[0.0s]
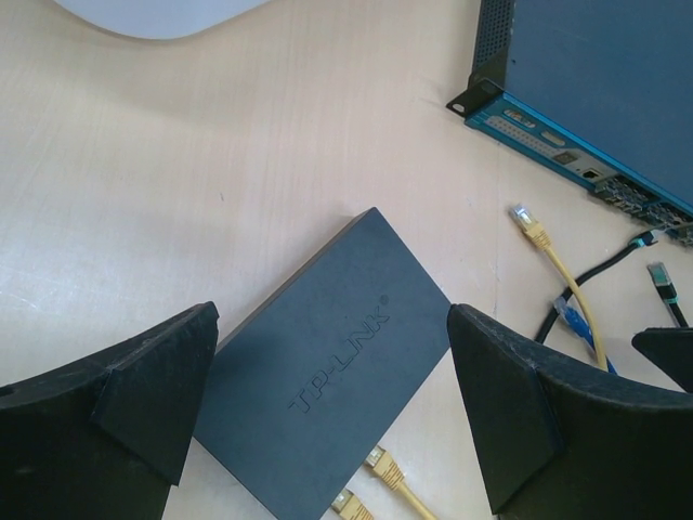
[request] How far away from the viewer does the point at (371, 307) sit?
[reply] About 24.5 centimeters.
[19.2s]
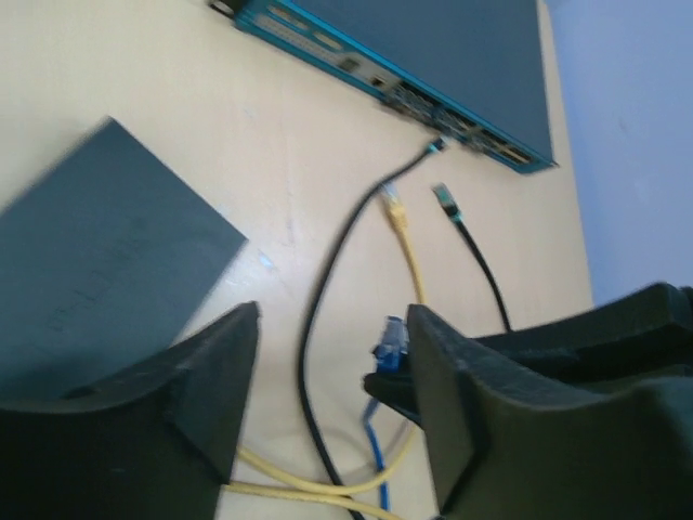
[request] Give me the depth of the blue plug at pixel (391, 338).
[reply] Estimated at 18.4 centimeters.
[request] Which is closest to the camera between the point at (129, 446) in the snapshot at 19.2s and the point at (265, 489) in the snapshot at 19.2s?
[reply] The closer one is the point at (129, 446) in the snapshot at 19.2s.
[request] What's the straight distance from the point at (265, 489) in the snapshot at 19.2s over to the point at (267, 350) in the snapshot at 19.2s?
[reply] The distance is about 8.8 centimeters.
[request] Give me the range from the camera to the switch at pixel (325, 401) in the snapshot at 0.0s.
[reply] I'd say 22.4 centimeters.
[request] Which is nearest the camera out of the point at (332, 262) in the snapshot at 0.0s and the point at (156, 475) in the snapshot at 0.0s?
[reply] The point at (156, 475) in the snapshot at 0.0s is the nearer one.
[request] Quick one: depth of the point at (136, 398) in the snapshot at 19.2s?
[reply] The depth is 7.0 centimeters.
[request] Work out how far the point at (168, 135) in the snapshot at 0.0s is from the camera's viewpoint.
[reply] 23.3 centimeters or so.
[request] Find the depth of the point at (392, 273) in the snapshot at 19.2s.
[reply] Somewhere near 38.3 centimeters.
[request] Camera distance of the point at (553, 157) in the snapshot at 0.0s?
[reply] The camera is 36.1 centimeters from the point at (553, 157) in the snapshot at 0.0s.
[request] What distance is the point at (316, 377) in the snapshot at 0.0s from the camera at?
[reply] About 22.4 centimeters.
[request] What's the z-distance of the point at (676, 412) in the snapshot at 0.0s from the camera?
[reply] Estimated at 4.8 centimeters.
